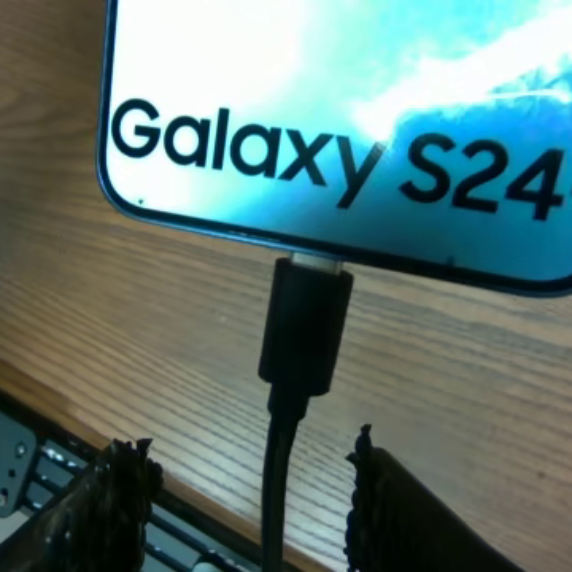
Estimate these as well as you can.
> What about the phone, within 3.5 centimeters of the jaw tips? True or false?
false
